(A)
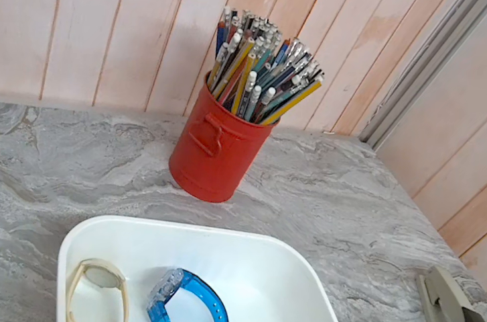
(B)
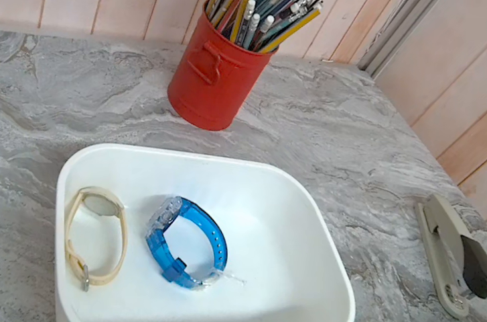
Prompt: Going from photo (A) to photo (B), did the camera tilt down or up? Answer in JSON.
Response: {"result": "down"}

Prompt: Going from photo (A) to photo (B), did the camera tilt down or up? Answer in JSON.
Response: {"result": "down"}

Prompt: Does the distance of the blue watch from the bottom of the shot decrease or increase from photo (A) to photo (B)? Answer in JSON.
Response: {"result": "increase"}

